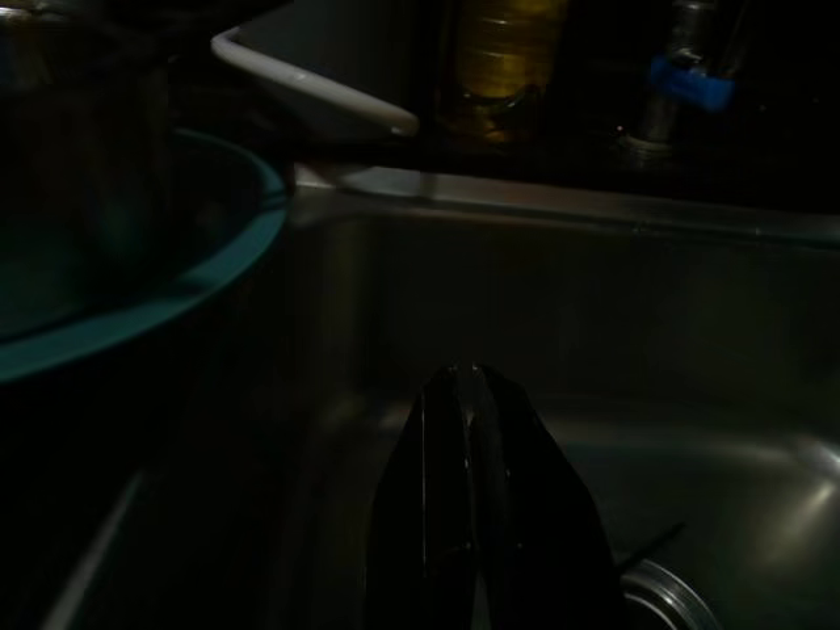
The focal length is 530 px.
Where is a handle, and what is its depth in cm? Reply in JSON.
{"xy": [264, 66], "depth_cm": 27.4}
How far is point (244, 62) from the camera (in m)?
0.279
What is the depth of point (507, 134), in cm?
38.6
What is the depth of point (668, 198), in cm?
36.0
